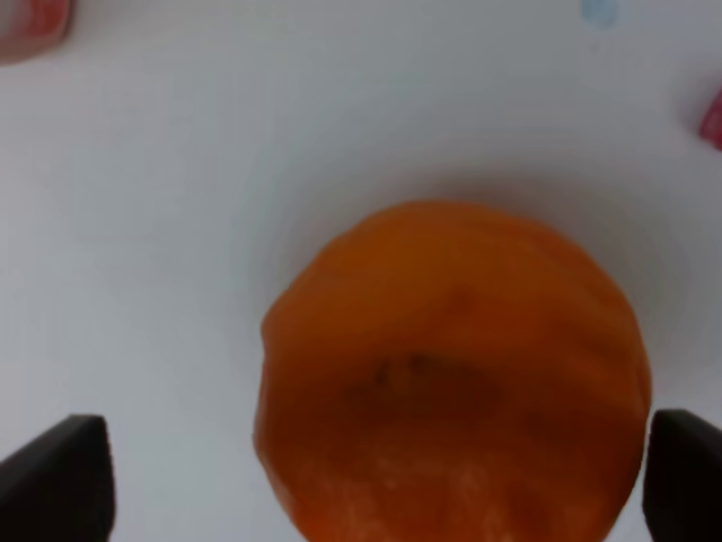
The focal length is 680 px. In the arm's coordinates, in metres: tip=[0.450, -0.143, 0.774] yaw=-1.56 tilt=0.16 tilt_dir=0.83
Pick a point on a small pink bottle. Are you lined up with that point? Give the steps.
Small pink bottle: pixel (34, 25)
Going straight down, the gripper lands at: (387, 450)
Gap right in the picture ≈ -0.073 m
Gap up in the picture ≈ 0.073 m
Picture right, in the arm's axes = (cos(yaw), sin(yaw)) = (cos(-1.56), sin(-1.56)) = (0.011, -1.000)
Picture up, in the arm's axes = (-sin(yaw), cos(yaw)) = (1.000, 0.011)
Move = gap right · picture right + gap up · picture up = -0.073 · (0.011, -1.000) + 0.073 · (1.000, 0.011) = (0.072, 0.074) m
Goal = tip + move = (0.450, -0.143) + (0.072, 0.074) = (0.522, -0.069) m
Distance to move = √(0.072² + 0.074²) = 0.103 m
Lined up (within 0.02 m)? 0.103 ≥ 0.02, so no
